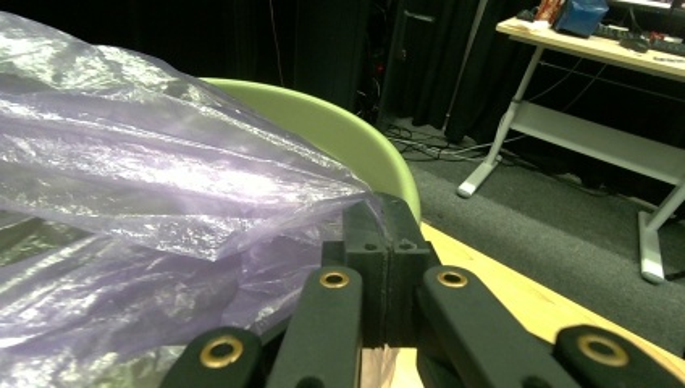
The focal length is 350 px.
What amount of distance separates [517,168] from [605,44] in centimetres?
83.2

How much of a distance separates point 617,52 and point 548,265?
77.3 centimetres

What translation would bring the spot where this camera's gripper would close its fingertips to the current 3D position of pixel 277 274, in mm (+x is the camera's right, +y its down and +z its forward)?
(-31, 18, 6)

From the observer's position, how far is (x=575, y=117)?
161.9cm

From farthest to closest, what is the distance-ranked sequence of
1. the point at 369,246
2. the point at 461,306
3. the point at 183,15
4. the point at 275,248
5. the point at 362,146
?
the point at 183,15 → the point at 362,146 → the point at 275,248 → the point at 369,246 → the point at 461,306

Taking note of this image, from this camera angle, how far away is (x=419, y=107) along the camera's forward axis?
215.1cm

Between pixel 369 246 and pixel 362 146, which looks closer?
pixel 369 246

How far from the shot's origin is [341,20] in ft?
4.648

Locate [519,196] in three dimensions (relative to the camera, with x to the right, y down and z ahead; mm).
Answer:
(869, 6, 1704)

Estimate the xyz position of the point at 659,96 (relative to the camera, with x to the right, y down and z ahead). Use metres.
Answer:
(1.361, -0.422, 1.488)

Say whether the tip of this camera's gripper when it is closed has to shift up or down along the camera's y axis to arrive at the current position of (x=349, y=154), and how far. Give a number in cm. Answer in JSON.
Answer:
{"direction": "up", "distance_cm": 3.4}

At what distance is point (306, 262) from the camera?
0.389ft

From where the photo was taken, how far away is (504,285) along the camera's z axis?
39.1 cm

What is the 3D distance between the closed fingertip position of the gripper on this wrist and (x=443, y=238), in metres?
0.351

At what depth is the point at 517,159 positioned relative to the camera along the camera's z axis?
1939mm

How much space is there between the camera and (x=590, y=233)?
153.7 cm

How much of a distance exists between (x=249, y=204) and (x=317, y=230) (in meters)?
0.026

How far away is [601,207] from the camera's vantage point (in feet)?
5.598

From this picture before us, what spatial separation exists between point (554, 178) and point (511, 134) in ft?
1.082

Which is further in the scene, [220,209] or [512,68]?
[512,68]

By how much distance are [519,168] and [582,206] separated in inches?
13.99

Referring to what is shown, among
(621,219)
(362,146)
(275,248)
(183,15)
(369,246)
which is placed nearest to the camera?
(369,246)

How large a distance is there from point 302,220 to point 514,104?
5.873 feet

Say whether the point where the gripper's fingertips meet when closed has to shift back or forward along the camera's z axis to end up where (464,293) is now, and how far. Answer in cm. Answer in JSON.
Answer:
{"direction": "back", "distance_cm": 4.7}

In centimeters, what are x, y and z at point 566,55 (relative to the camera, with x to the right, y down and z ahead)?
(103.3, -63.9, 159.5)

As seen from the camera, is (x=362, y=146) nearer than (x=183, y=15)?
Yes

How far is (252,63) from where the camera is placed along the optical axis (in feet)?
4.898
